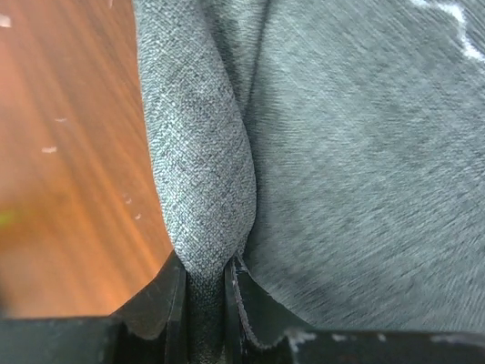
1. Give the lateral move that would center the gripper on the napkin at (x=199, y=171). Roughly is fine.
2 mm left
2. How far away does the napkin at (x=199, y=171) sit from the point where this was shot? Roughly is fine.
114 mm
